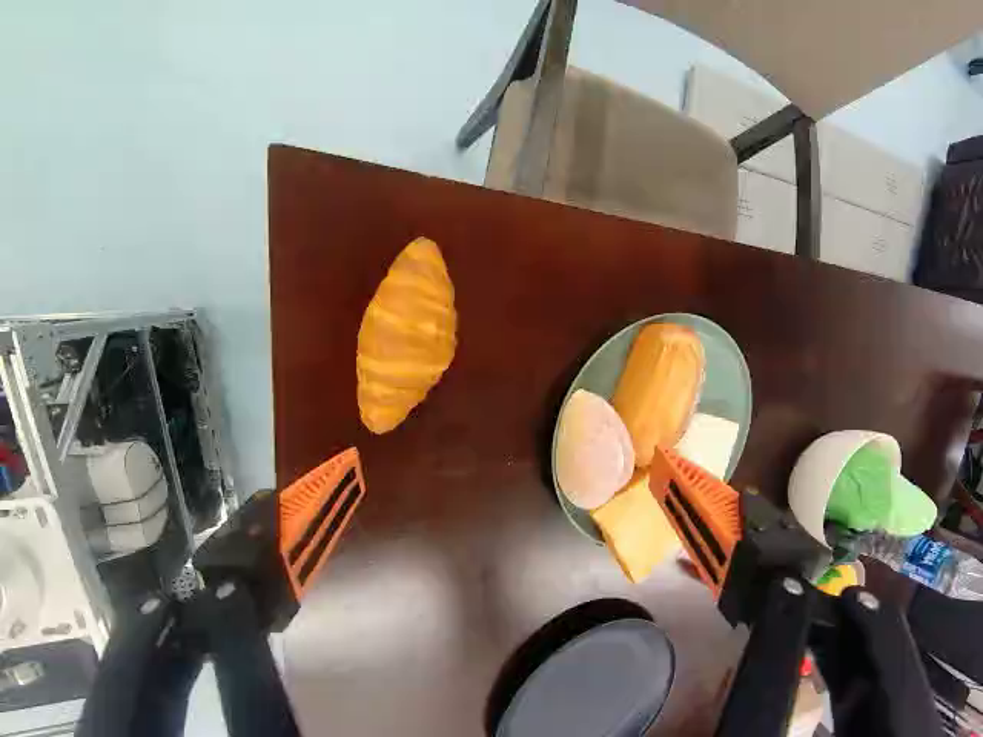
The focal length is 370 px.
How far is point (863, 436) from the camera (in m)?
0.451
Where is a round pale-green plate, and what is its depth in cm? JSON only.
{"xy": [738, 376], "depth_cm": 40.9}
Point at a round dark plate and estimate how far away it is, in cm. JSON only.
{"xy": [592, 688], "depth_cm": 45.4}
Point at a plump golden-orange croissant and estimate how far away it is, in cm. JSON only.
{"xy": [407, 337], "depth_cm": 24.8}
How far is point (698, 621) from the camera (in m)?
0.509
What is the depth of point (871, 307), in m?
0.495
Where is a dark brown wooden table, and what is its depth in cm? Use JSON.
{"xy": [447, 538], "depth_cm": 34.2}
